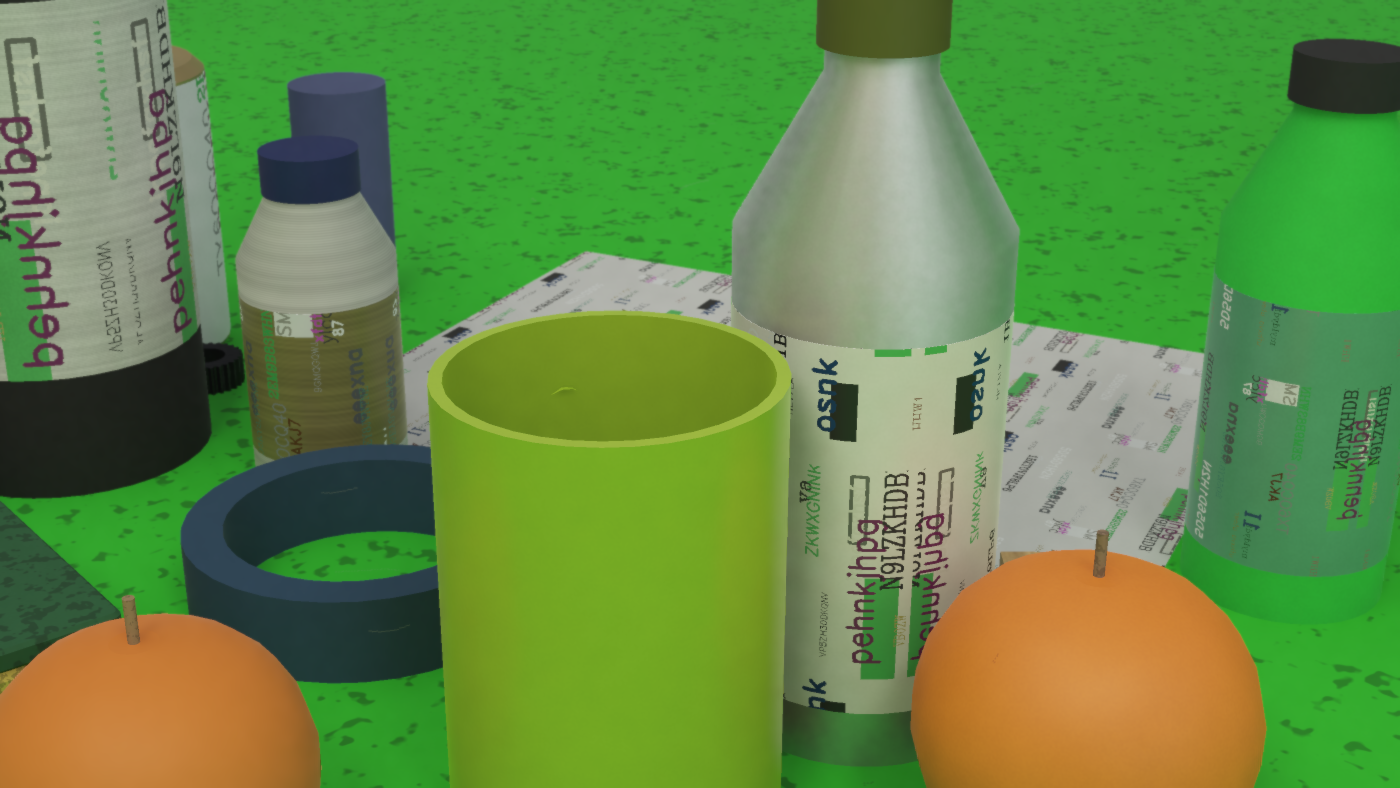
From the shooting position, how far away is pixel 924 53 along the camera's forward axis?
402 millimetres

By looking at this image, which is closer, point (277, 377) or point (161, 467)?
point (277, 377)

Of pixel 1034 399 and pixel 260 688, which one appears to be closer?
pixel 260 688

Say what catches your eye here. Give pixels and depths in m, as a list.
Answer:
- mug [612,552]: 0.365 m

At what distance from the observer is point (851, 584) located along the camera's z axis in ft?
1.41

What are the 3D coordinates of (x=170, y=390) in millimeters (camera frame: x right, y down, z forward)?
(-170, -1, 595)

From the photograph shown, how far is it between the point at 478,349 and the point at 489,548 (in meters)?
0.06

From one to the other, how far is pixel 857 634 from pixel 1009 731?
66mm

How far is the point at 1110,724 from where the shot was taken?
369 millimetres

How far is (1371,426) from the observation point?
0.49 m

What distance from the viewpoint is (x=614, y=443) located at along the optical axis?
0.36 m

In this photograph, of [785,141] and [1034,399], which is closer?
[785,141]

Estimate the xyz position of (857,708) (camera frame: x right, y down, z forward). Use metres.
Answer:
(0.038, 0.075, 0.442)

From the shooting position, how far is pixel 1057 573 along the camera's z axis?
39.4cm

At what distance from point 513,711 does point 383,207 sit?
0.38 m

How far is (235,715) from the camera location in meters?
0.37

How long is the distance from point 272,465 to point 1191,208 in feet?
1.64

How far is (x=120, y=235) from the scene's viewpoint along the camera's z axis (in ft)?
1.85
